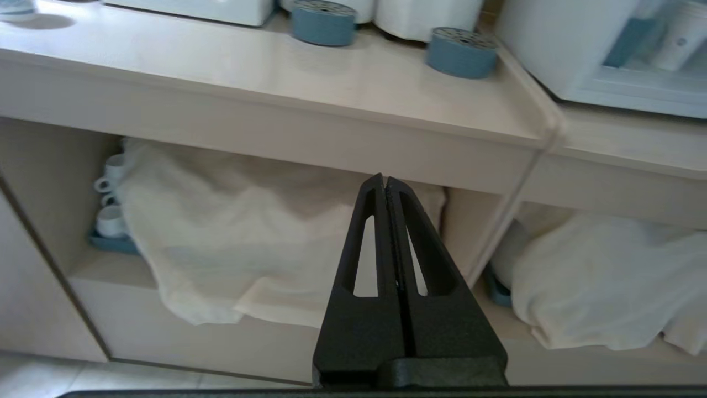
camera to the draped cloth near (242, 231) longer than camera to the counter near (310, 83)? Yes
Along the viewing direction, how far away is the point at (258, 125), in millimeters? ~491 millimeters
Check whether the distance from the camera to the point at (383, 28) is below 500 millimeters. No
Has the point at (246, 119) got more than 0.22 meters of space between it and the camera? Yes
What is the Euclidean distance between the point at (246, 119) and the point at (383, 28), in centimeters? ~38.8 centimeters
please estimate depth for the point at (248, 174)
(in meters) ~0.764 meters
